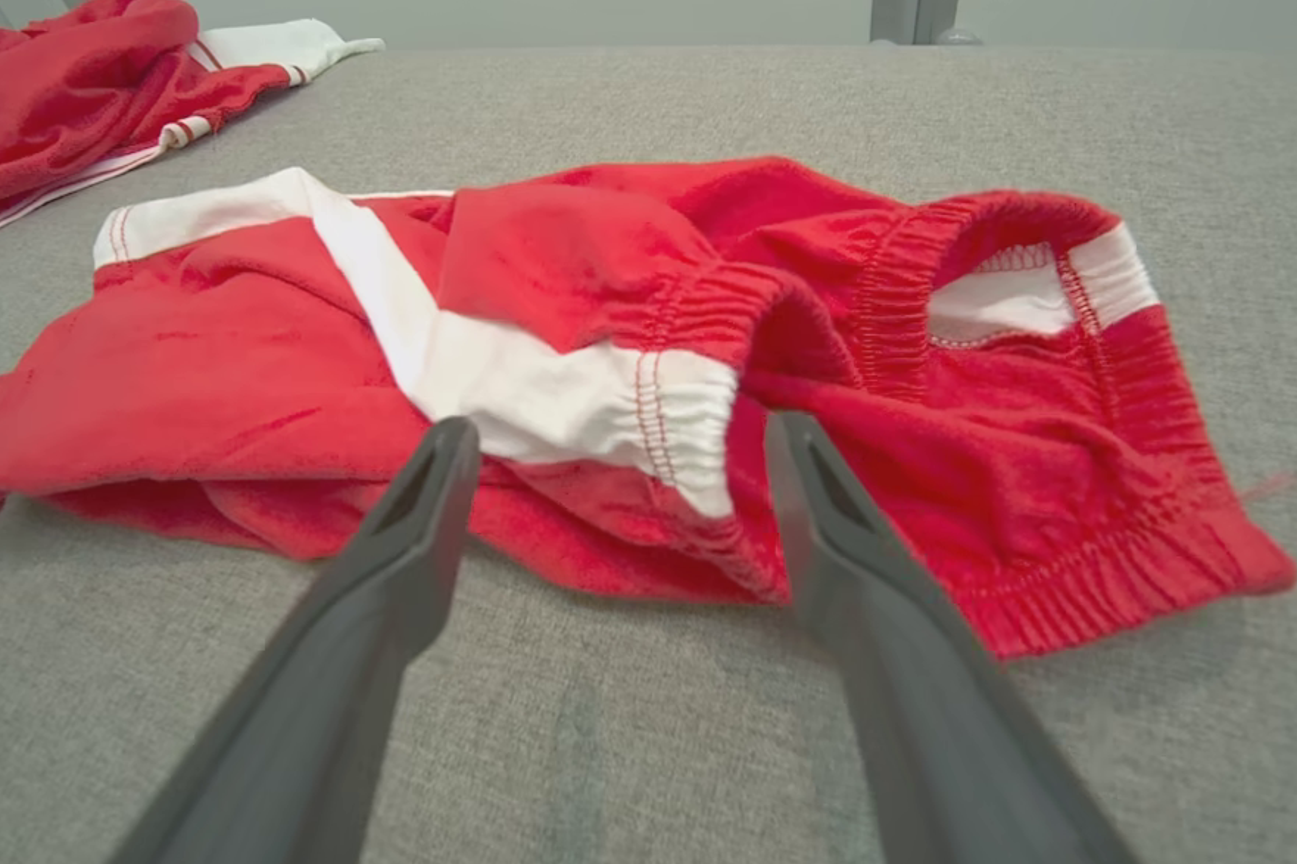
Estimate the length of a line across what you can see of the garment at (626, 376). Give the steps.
Physical size ~ 29.1 cm
Opposite edges: (73, 311), (1209, 445)
Apparent size = sqrt((1209 - 73)**2 + (445 - 311)**2) = 1144 px
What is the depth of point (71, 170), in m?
0.344
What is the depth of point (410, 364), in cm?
16.3
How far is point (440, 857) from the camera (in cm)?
13.7
